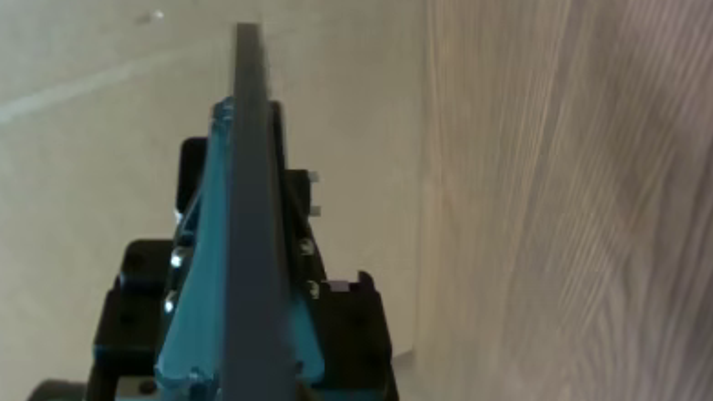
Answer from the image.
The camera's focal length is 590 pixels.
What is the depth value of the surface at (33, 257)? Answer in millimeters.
544 mm
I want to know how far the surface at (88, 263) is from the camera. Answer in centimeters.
57.7 cm
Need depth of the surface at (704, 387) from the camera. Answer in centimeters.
39.5 cm
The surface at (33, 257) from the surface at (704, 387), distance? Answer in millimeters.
548 mm
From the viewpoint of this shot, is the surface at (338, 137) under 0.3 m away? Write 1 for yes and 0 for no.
0
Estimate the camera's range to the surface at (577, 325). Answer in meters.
0.504 m
